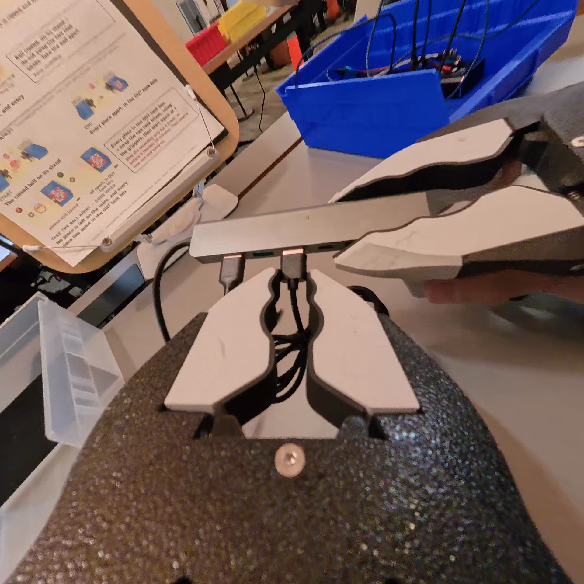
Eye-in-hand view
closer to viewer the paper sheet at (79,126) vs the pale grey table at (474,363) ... the pale grey table
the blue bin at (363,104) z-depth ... 30 cm
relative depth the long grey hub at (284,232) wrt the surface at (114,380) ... -16 cm
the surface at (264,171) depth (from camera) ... 49 cm
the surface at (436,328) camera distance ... 20 cm
